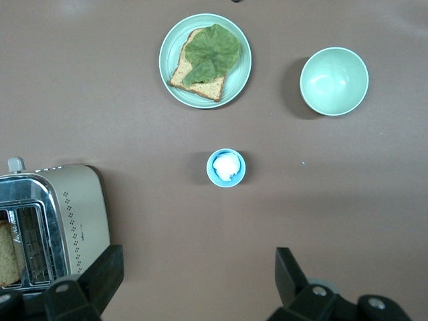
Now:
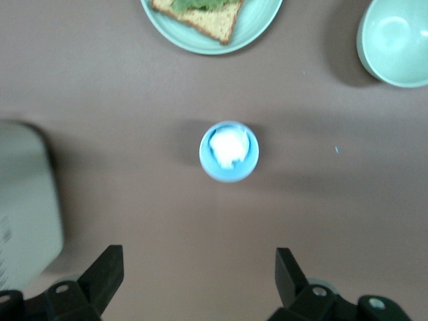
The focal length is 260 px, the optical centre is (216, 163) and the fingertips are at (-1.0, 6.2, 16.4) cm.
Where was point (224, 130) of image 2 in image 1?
[222, 155]
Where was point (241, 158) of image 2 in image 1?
[235, 172]
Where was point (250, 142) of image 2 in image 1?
[240, 161]
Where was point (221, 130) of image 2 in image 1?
[220, 156]
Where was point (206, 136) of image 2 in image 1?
[210, 160]
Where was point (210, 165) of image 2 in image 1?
[215, 180]
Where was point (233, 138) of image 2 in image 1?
[228, 160]
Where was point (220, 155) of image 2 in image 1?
[221, 172]
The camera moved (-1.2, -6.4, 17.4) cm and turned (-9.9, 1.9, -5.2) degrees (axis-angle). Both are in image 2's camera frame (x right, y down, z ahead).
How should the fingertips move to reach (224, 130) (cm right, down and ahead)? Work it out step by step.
Same point in image 1: (222, 155)
Lens distortion: small
With the camera's turn undone = (222, 155) rotated by (9.9, -1.9, 5.2) degrees = (216, 110)
Parallax in y = 110 - 130 = -20 px
Pixels from centre = 110 - 163 = -53 px
Depth = (focal length · move down - pixels from centre · move ahead) / parallax = (260 · (-6.4) - (-53) · 17.4) / (-20) = (-1664 - (-922.2)) / (-20) = -741.8 / (-20) = 37.1 cm
Right of the camera = (x - centre x) · depth / focal length = (224 - 216) · 37.1 / 260 = 1.1 cm
Down from the camera = (y - centre y) · depth / focal length = (130 - 163) · 37.1 / 260 = -4.7 cm
From the fingertips = (right, down, depth) - fingertips = (1.1, -4.7, 37.1) - (-1.0, 6.2, 16.4) = (2.1, -10.9, 20.7) cm
Would closing now pinch that exact spot? no
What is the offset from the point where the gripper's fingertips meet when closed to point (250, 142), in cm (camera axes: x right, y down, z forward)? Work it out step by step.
Same point in image 1: (240, 161)
Lens distortion: small
With the camera's turn undone = (240, 161) rotated by (9.9, -1.9, 5.2) degrees = (234, 118)
Parallax in y = 118 - 142 = -24 px
Pixels from centre = 118 - 163 = -45 px
Depth = (focal length · move down - pixels from centre · move ahead) / parallax = (260 · (-6.4) - (-45) · 17.4) / (-24) = (-1664 - (-783)) / (-24) = -881 / (-24) = 36.7 cm
Right of the camera = (x - centre x) · depth / focal length = (250 - 216) · 36.7 / 260 = 4.8 cm
Down from the camera = (y - centre y) · depth / focal length = (142 - 163) · 36.7 / 260 = -3.0 cm
From the fingertips = (right, down, depth) - fingertips = (4.8, -3.0, 36.7) - (-1.0, 6.2, 16.4) = (5.8, -9.2, 20.3) cm
Would closing now pinch that exact spot? no
